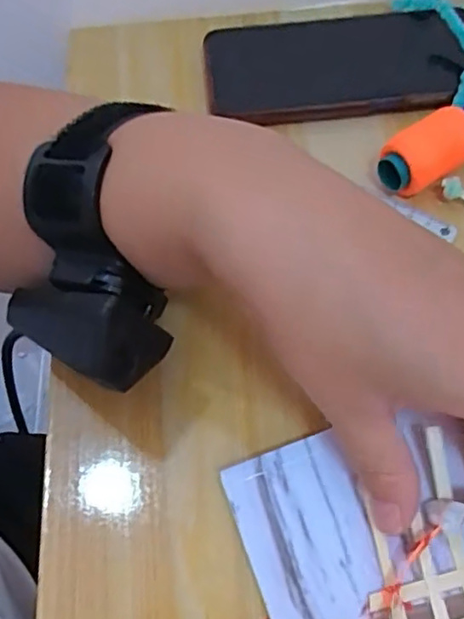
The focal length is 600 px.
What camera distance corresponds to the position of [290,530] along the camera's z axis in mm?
220

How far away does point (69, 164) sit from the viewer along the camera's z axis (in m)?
0.23

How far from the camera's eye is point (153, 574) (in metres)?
0.22

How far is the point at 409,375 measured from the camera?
17.7cm

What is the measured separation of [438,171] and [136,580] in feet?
0.78

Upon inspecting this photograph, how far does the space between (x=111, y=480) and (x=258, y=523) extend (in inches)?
2.55

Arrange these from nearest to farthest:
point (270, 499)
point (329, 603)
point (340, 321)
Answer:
point (340, 321), point (329, 603), point (270, 499)

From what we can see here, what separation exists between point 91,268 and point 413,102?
0.21m

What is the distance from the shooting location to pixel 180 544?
0.23 metres

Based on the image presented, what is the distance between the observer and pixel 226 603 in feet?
0.70

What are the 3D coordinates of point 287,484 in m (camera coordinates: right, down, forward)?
(0.022, 0.069, 0.228)

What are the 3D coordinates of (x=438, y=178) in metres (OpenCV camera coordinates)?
(0.106, -0.066, 0.306)

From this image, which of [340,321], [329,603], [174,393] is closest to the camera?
[340,321]

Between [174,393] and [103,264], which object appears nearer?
[103,264]

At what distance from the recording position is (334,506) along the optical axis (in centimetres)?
22.5

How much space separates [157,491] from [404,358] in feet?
0.40

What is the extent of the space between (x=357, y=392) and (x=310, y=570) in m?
0.07

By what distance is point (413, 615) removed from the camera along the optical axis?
201 millimetres

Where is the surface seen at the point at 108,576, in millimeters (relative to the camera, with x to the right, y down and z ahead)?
(-47, 102, 226)

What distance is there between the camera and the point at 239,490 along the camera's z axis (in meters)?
0.23

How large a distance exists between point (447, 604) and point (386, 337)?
0.11 metres

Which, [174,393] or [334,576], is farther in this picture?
[174,393]
